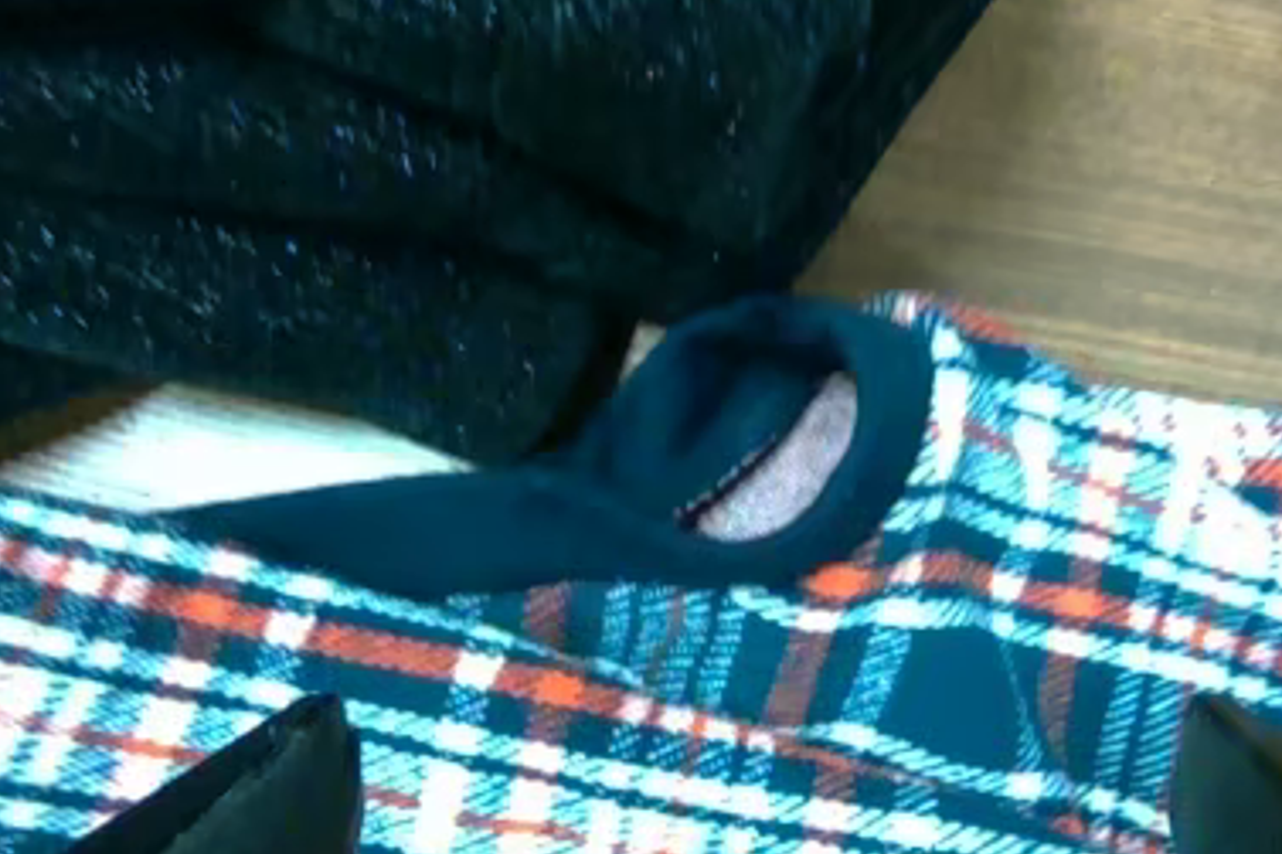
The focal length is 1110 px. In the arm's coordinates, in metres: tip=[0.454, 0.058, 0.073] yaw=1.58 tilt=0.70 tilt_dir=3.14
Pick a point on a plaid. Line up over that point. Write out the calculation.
Plaid: pixel (831, 770)
Where the gripper would land: (765, 702)
Offset right in the picture ~ 0.010 m
Offset up in the picture ~ -0.010 m
Picture right, in the arm's axes = (cos(yaw), sin(yaw)) = (cos(1.58), sin(1.58)) = (-0.009, 1.000)
Picture up, in the arm's axes = (-sin(yaw), cos(yaw)) = (-1.000, -0.009)
Move = offset right * picture right + offset up * picture up = 0.010 * (-0.009, 1.000) + (-0.010) * (-1.000, -0.009) = (0.010, 0.010) m
Goal = tip + move = (0.454, 0.058) + (0.010, 0.010) = (0.464, 0.068) m
Distance to move = sqrt(0.010**2 + 0.010**2) = 0.014 m
Already lined up (within 0.02 m)? 0.014 < 0.02, so yes
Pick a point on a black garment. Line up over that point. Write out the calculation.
Black garment: pixel (273, 69)
Where the gripper would land: (765, 702)
Offset right in the picture ~ -0.066 m
Offset up in the picture ~ 0.083 m
Picture right, in the arm's axes = (cos(yaw), sin(yaw)) = (cos(1.58), sin(1.58)) = (-0.009, 1.000)
Picture up, in the arm's axes = (-sin(yaw), cos(yaw)) = (-1.000, -0.009)
Move = offset right * picture right + offset up * picture up = -0.066 * (-0.009, 1.000) + 0.083 * (-1.000, -0.009) = (-0.082, -0.067) m
Goal = tip + move = (0.454, 0.058) + (-0.082, -0.067) = (0.372, -0.009) m
Distance to move = sqrt((-0.082)**2 + (-0.067)**2) = 0.106 m
Already lined up (within 0.02 m)? 0.106 >= 0.02, so no
